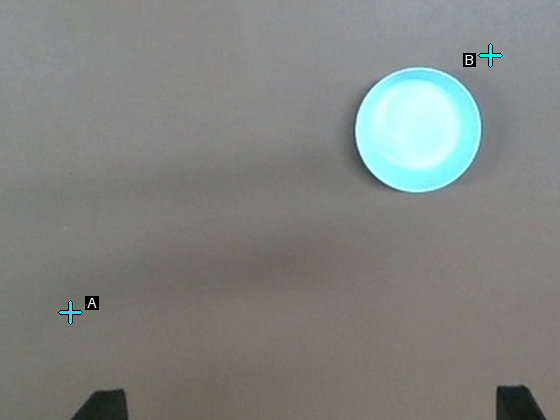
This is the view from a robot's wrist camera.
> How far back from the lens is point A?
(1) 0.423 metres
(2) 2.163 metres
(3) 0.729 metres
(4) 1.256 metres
3
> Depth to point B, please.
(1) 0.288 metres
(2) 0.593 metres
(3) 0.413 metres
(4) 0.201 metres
2
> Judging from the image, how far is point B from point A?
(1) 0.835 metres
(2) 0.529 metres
2
